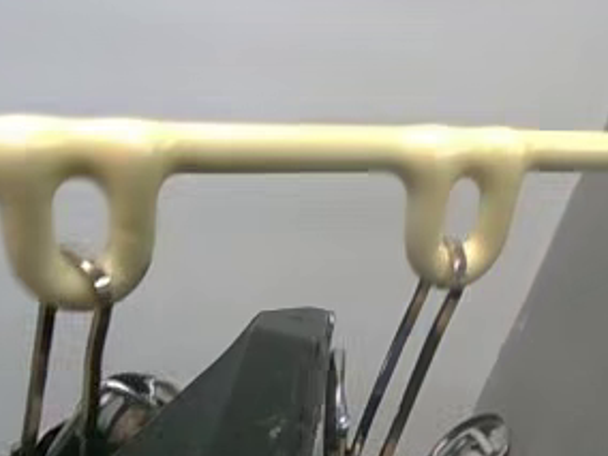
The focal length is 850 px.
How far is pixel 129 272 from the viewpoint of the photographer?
0.087m

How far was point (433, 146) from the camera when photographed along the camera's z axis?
8.3 cm

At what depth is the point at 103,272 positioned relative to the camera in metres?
0.088

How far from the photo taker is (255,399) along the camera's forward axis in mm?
79

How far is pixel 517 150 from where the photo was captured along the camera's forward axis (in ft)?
0.270

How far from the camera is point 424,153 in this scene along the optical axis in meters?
0.084
